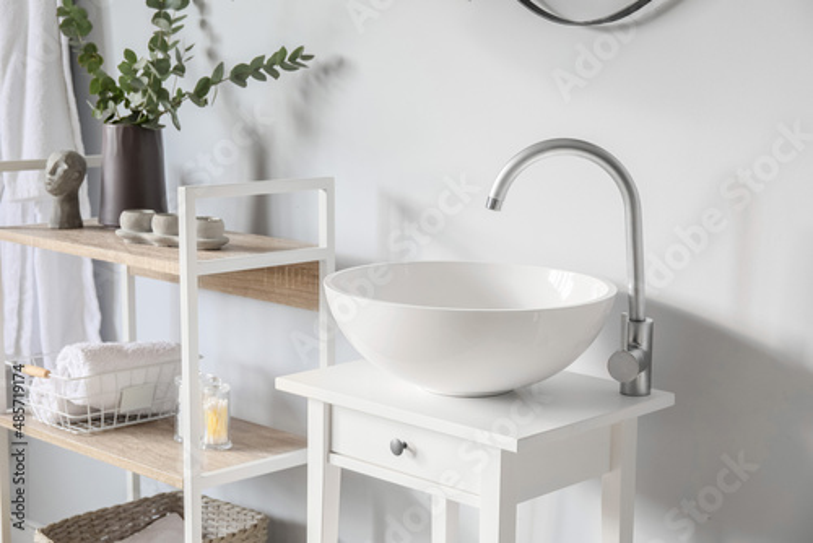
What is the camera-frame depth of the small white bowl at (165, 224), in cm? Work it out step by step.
Edges: (151, 224), (178, 224)
Real size across the view ≈ 4.8 cm
Size in the image = 178 − 151 = 27 px
Focal length ≈ 1150 px
Depth = focal length × real size ÷ size in the image = 1150 × 4.8 ÷ 27 = 204.4 cm
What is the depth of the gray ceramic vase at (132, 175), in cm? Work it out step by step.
Edges: (116, 123), (116, 226)
Real size across the view ≈ 20.1 cm
Size in the image = 226 − 123 = 103 px
Depth = focal length × real size ÷ size in the image = 1150 × 20.1 ÷ 103 = 224.4 cm
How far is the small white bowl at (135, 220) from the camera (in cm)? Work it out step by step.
Edges: (118, 220), (151, 221)
Real size across the view ≈ 6.0 cm
Size in the image = √((151 − 118)² + (221 − 220)²) = 33 px
Depth = focal length × real size ÷ size in the image = 1150 × 6.0 ÷ 33 = 209.1 cm
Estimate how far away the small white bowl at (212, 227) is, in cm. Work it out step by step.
Edges: (196, 227), (224, 227)
Real size across the view ≈ 4.9 cm
Size in the image = 224 − 196 = 28 px
Depth = focal length × real size ÷ size in the image = 1150 × 4.9 ÷ 28 = 201.2 cm
